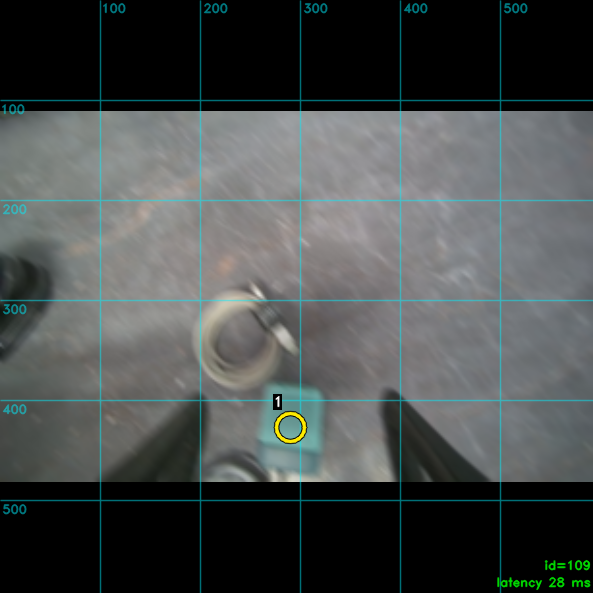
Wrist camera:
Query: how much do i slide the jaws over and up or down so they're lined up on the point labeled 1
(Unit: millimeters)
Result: left 1, then down 51
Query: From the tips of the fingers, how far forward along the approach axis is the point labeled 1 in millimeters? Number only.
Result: 24
